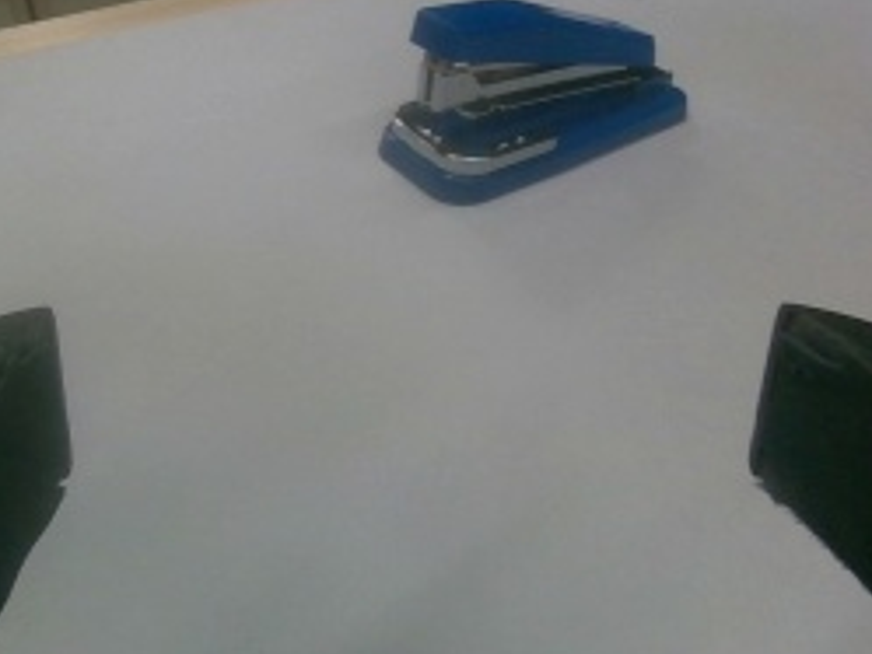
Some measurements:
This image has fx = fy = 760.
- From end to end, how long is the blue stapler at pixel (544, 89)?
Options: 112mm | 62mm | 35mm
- 112mm
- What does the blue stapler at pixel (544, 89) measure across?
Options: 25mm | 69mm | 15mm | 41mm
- 69mm
